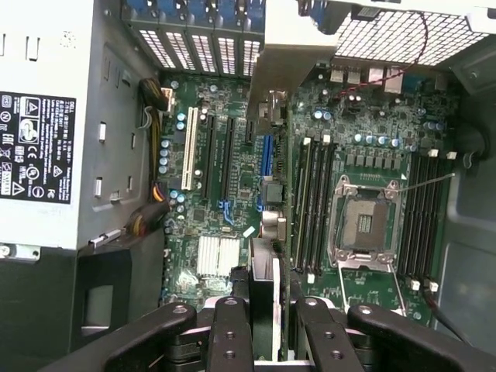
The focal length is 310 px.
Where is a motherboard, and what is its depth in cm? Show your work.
Location: (349, 160)
Edges: (299, 278), (312, 73)
Span in the image = sqrt((312 - 299)^2 + (278 - 73)^2) = 205 px
Real span ≈ 22.0 cm
Distance from the camera = focal length * real span / span in the image = 310 * 22.0 / 205 = 33.3 cm
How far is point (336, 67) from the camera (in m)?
0.31
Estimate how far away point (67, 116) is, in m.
0.18
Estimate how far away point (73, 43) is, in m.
0.18
